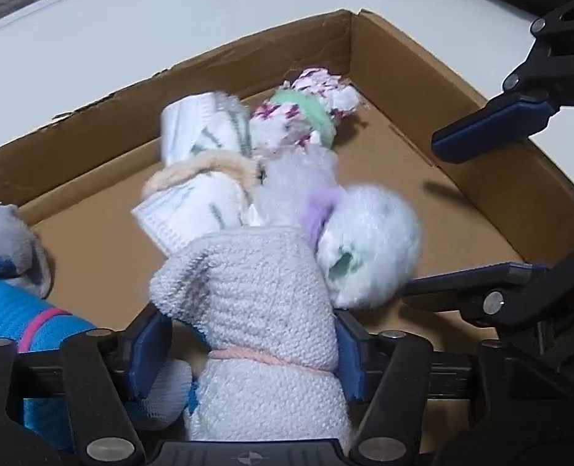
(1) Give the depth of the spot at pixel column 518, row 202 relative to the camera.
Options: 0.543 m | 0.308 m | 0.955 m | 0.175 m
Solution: 0.175 m
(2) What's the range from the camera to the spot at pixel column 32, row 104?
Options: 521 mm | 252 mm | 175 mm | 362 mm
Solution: 252 mm
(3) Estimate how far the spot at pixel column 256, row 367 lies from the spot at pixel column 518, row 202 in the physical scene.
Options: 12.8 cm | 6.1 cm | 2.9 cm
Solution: 12.8 cm
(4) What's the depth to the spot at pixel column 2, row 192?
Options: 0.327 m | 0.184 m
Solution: 0.184 m
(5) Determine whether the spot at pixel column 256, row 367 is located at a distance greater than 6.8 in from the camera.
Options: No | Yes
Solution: No
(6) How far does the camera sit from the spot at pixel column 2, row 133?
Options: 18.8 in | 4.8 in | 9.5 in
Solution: 9.5 in
